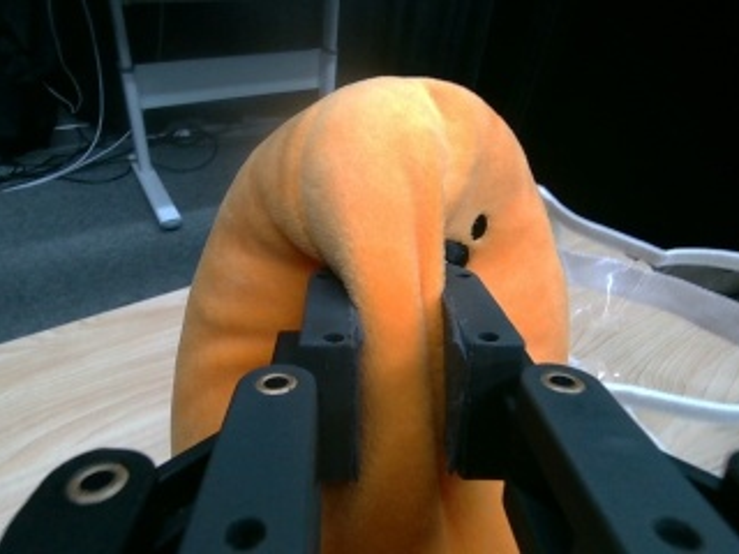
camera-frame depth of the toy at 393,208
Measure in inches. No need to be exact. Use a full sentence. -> The toy at 393,208 lies at roughly 4 inches from the camera.
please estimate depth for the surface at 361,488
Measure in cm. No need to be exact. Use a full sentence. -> From the lens, the surface at 361,488 is about 9 centimeters away.
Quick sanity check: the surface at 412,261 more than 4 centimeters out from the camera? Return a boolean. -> true
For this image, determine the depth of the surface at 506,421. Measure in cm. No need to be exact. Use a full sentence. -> In this image, the depth of the surface at 506,421 is roughly 8 centimeters.
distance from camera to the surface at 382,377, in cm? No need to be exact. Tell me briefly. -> The depth of the surface at 382,377 is 9 centimeters.
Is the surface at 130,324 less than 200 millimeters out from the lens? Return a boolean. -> false
